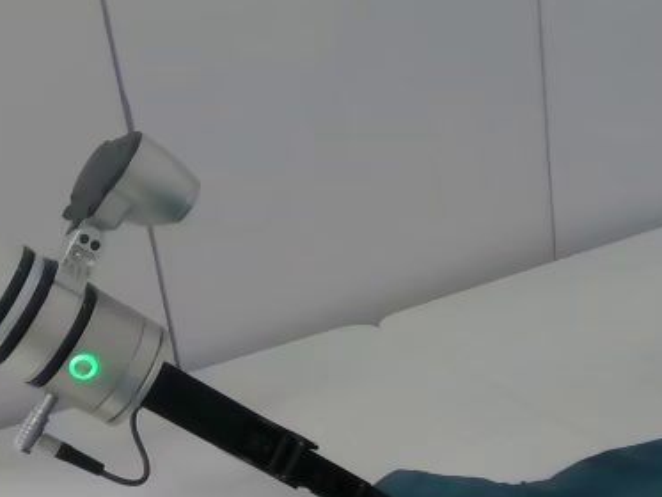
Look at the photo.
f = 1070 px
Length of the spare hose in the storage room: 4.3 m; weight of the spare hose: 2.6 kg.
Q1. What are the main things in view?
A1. Robot arm parts, a cable, a wall, a white surface and dark teal material

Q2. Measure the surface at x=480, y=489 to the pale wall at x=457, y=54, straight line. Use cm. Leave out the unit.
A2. 45.4

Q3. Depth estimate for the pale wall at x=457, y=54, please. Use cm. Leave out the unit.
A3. 93.3

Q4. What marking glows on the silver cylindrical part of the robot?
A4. A green ring

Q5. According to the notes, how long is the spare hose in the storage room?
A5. 4.3 m

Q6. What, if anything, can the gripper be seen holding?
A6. Nothing that can be seen

